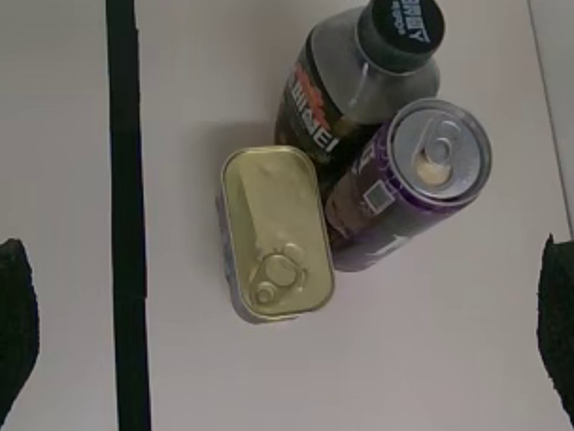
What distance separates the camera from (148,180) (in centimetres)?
47.0

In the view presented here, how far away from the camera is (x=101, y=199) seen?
18.12 inches

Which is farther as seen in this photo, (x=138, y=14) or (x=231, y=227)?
(x=138, y=14)

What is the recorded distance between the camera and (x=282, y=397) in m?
0.45

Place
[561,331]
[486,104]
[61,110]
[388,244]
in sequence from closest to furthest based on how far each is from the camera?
[561,331] → [388,244] → [61,110] → [486,104]

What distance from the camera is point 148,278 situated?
1.487 feet

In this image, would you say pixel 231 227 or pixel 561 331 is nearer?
pixel 561 331

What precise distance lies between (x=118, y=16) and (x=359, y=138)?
0.20 meters

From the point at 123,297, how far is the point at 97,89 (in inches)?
5.28

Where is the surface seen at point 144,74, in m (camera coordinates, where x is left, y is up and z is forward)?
(0.092, 0.091, 0.489)

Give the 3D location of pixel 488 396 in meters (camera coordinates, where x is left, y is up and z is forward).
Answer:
(-0.133, -0.119, 0.481)

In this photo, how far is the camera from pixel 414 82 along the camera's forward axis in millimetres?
376

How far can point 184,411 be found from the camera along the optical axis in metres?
0.44

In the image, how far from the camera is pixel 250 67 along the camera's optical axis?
20.01 inches

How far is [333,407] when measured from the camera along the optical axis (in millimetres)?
457

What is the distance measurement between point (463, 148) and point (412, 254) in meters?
0.16

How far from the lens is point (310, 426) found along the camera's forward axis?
17.71 inches

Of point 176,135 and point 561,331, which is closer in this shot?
point 561,331

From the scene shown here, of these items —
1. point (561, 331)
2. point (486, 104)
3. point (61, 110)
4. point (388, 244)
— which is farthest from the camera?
point (486, 104)

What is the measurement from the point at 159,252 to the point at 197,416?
0.10m

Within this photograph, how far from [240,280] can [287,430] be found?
0.10 m

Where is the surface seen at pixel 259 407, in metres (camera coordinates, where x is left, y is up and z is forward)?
(0.016, -0.114, 0.447)

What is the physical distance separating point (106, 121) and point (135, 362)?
15.0 centimetres
